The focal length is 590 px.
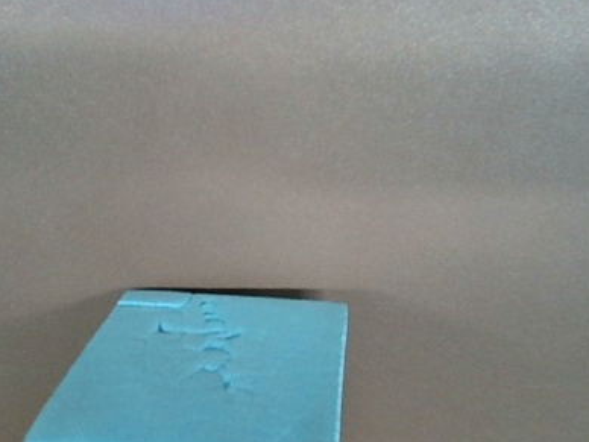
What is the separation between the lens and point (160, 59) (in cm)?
14.6

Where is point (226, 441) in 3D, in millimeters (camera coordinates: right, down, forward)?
(-13, 42, 108)

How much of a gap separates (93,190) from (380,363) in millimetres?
96

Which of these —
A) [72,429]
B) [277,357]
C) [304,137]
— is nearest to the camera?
[72,429]

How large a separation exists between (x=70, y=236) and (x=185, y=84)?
0.05 metres

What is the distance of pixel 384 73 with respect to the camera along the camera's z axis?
5.96 inches

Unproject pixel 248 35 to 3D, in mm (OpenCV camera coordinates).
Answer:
(-12, -45, 146)

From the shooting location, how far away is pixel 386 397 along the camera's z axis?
177 mm

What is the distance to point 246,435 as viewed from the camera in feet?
0.36

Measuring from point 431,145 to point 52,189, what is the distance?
3.93 inches

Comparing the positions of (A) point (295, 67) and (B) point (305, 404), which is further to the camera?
(A) point (295, 67)

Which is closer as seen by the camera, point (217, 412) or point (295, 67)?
point (217, 412)

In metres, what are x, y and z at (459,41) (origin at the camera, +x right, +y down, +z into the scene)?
(0.040, -0.043, 0.151)

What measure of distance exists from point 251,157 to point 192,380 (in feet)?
0.20

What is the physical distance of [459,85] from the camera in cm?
15.4

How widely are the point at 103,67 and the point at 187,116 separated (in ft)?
0.08

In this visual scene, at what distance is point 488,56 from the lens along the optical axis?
15.3 cm

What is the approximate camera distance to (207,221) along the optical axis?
15.8 cm

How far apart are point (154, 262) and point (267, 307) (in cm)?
3.5

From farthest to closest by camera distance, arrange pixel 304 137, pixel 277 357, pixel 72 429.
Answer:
pixel 304 137
pixel 277 357
pixel 72 429

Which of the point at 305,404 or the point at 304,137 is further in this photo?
the point at 304,137

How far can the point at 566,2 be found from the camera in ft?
0.49

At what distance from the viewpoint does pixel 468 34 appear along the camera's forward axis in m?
0.15
